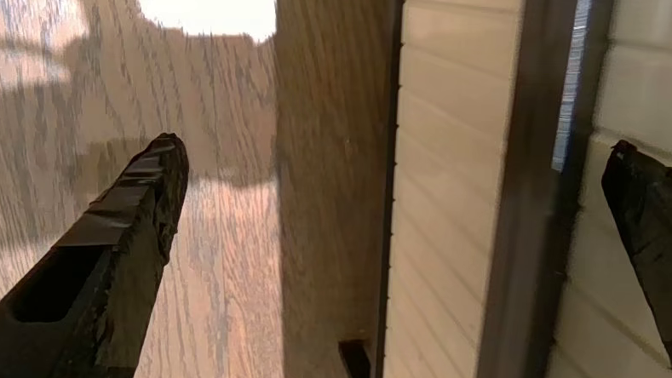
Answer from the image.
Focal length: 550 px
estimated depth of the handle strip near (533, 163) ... 0.14 m
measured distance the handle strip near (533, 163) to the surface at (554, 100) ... 0.02 m
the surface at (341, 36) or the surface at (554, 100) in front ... The surface at (554, 100)
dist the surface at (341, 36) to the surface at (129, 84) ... 0.15 m
